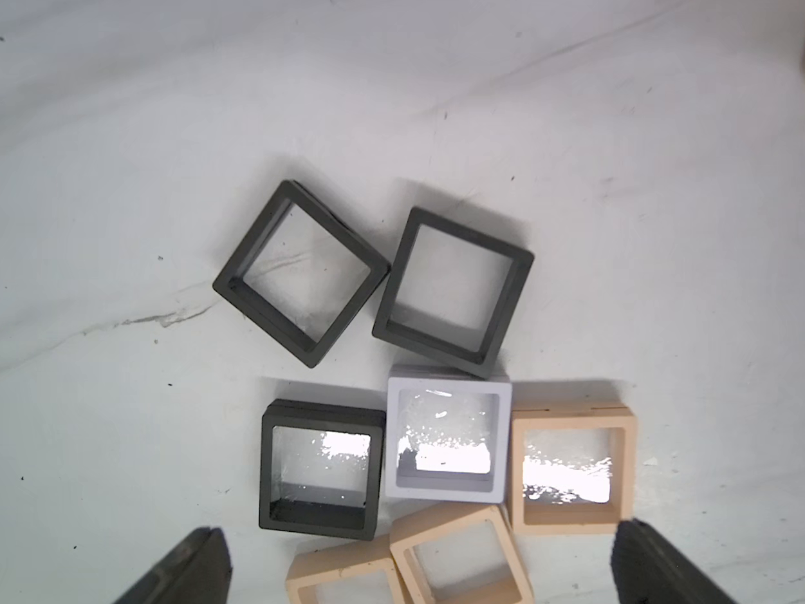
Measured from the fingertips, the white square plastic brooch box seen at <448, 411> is 16.4 cm away.
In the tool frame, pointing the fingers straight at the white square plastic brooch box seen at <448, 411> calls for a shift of 2.5 cm to the right and 8.5 cm down.
